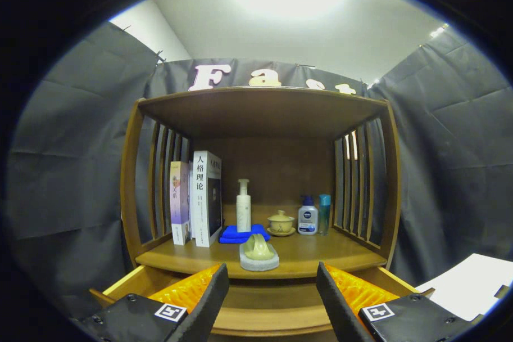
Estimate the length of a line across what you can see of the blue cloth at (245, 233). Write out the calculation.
Actual span: about 12.6 cm
Opposite edges: (221, 235), (267, 233)
Span in pixels = sqrt((267 - 221)^2 + (235 - 233)^2) = 46 px
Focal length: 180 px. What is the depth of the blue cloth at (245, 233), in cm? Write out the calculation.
Distance = focal length * actual span / span in pixels = 180 * 12.6 / 46 = 49.3 cm
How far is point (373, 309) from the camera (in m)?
0.064
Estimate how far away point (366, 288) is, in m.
0.096
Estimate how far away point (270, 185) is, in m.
0.641
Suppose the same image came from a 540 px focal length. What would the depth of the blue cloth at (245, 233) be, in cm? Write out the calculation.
Distance = focal length * actual span / span in pixels = 540 * 12.6 / 46 = 147.9 cm
